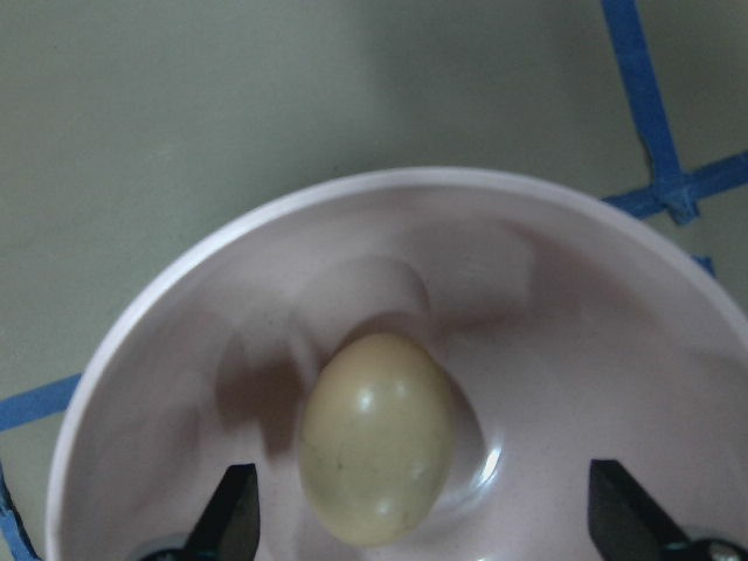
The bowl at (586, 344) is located 65 millimeters from the end effector's fingertips.
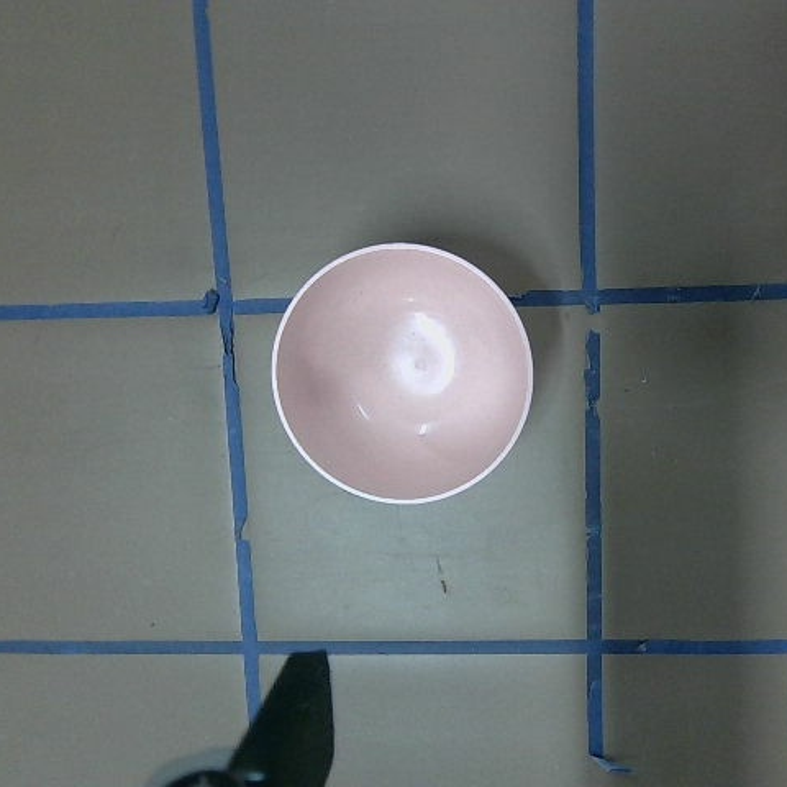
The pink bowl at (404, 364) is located 344 millimeters from the end effector's fingertips.
